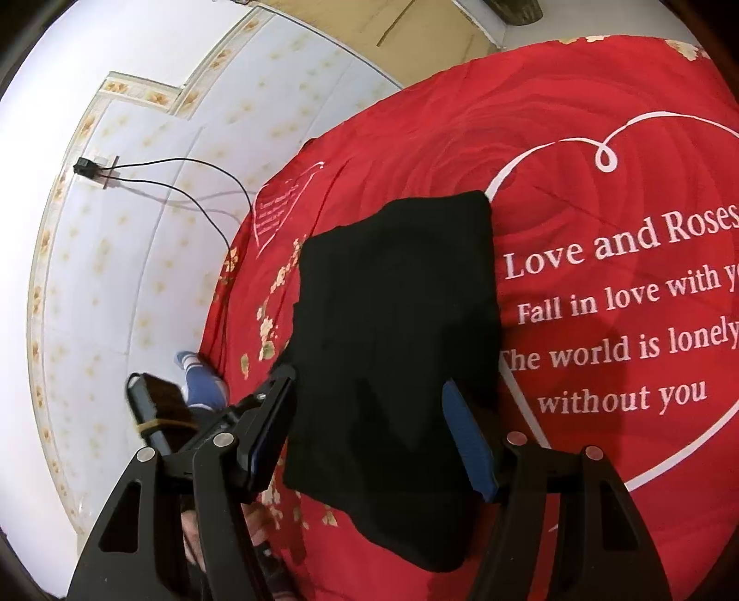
### Depth estimate for the black pants located at (396, 323), please. Roughly is fine.
roughly 169mm

### quick q: the blue sock located at (202, 383) under 1000mm from the cam? True or false?
true

### Now determine: point (583, 287) or the red bedspread located at (415, 138), which is farther from the camera?
the red bedspread located at (415, 138)

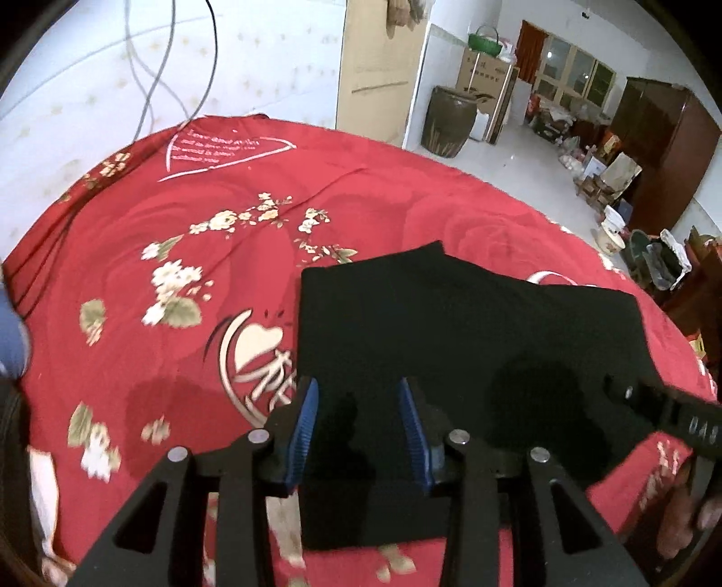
### Depth estimate for the red flowered bedspread located at (181, 226), please. Roughly is fine.
roughly 239mm

### quick q: the brown jar located at (447, 122) under 3000mm from the cam? True or false?
true

### Now determine: point (326, 100) or point (279, 301), which is farther from the camera?
point (326, 100)

